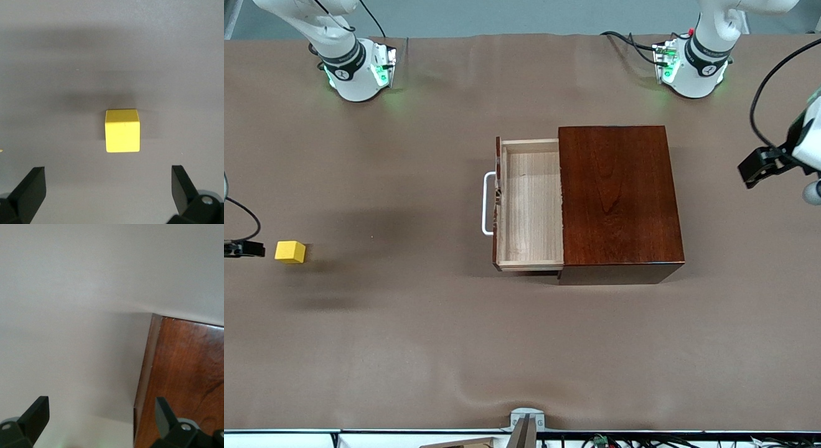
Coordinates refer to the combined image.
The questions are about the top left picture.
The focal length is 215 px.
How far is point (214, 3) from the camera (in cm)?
30.2
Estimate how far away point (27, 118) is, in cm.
35.0
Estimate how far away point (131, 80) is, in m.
0.334
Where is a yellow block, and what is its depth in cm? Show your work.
Pixel: (122, 131)
Endpoints: (122, 109), (122, 152)
Size in the image = 152 − 109 = 43 px
Real size ≈ 6.6 cm
Distance from the camera = focal length × real size ÷ size in the image = 215 × 6.6 ÷ 43 = 33.0 cm
